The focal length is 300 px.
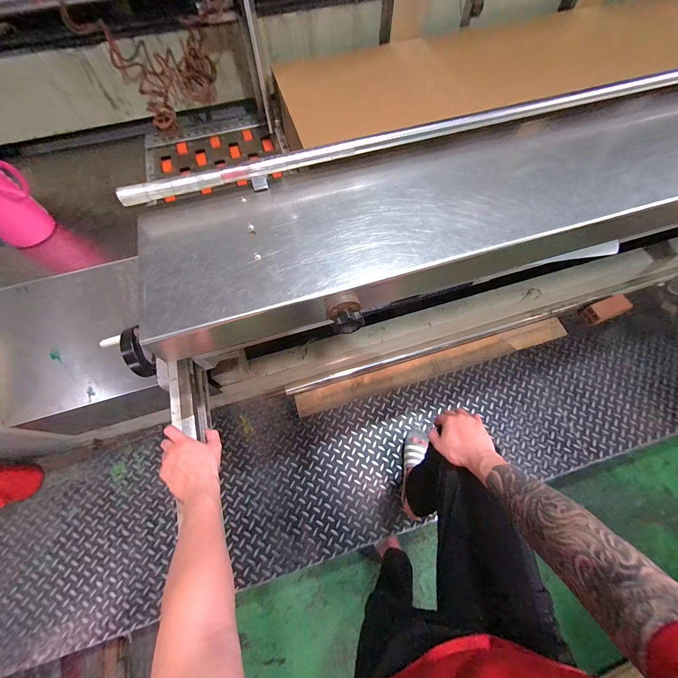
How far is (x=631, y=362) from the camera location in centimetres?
124.9

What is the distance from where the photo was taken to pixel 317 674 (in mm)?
1152

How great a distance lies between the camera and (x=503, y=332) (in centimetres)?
128.2

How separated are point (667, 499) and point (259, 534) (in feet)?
5.949

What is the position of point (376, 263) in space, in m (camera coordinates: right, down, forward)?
(0.071, -0.141, 0.560)

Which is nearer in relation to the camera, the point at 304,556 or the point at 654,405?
the point at 304,556

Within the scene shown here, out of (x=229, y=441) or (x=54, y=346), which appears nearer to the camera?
(x=54, y=346)

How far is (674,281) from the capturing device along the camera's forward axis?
4.331 feet

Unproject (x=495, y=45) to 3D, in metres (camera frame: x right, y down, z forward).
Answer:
(0.522, -0.980, 1.000)

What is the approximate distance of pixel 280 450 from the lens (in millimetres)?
1141

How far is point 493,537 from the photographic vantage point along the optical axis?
546 mm

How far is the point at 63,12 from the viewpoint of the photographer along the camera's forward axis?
67.5 cm

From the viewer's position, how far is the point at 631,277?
1237mm

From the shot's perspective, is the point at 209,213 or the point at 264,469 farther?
the point at 264,469

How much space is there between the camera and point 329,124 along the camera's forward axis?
1.008 metres

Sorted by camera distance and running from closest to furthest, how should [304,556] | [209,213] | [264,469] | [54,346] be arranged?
[209,213] → [54,346] → [304,556] → [264,469]

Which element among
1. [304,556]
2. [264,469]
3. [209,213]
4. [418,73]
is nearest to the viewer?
[209,213]

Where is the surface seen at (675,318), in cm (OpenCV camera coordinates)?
(149.8, -9.3, 133.3)

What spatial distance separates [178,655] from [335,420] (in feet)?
2.991

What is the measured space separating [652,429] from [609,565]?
1240 mm

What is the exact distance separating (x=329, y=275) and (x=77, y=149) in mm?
978

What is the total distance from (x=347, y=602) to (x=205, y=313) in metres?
1.390

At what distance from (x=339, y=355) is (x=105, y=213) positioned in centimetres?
79.5
